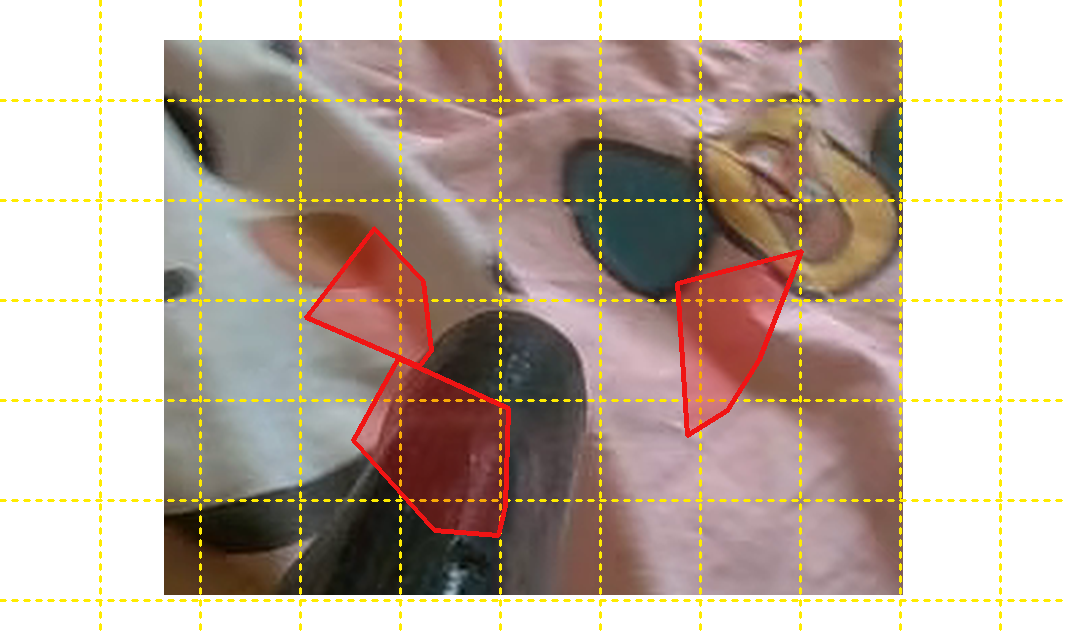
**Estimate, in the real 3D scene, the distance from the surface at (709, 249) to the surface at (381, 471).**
9.5 inches.

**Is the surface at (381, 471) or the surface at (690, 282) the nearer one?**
The surface at (381, 471).

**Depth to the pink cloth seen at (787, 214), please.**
12.6 inches.

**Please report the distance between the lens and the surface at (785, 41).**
14.3 inches.

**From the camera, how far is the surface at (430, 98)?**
12.7 inches.

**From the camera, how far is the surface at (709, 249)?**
12.2 inches.

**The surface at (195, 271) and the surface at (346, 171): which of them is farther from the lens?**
The surface at (346, 171).

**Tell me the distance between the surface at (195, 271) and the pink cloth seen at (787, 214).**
6.7 inches.

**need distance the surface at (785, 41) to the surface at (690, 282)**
4.4 inches.

